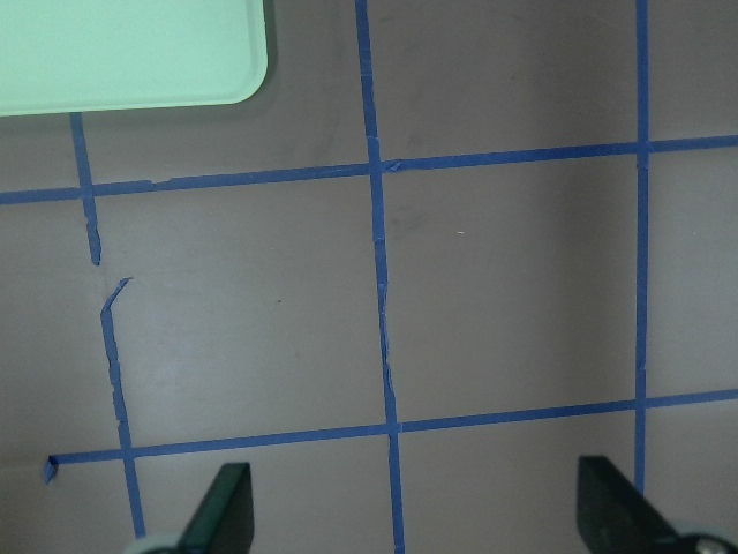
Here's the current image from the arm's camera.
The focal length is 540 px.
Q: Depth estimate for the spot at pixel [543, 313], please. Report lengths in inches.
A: About 19 inches
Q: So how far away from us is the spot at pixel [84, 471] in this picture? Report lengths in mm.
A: About 490 millimetres
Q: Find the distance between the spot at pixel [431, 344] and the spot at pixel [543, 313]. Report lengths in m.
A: About 0.11 metres
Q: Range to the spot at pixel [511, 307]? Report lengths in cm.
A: About 48 centimetres
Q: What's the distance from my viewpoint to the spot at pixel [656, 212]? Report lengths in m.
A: About 0.47 metres
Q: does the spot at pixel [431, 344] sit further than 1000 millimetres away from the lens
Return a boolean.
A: False
